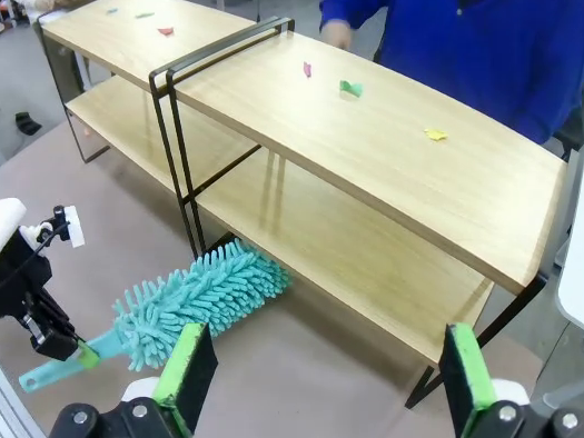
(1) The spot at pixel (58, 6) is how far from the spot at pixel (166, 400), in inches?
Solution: 31.0 in
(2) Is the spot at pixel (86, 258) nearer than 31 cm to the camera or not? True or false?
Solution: False
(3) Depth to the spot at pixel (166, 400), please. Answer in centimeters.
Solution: 9.9 cm
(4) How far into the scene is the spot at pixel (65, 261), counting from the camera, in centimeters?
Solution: 66.2 cm
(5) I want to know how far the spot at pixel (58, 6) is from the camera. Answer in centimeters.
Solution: 59.6 cm
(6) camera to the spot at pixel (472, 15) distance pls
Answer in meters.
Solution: 0.581 m
